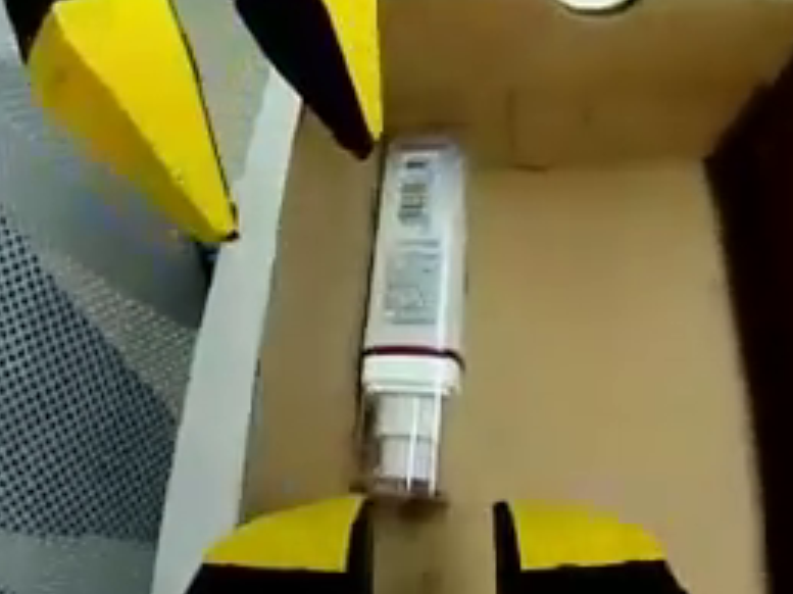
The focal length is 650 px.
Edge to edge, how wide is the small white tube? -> ~2.7 cm
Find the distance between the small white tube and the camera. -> ~18.0 cm
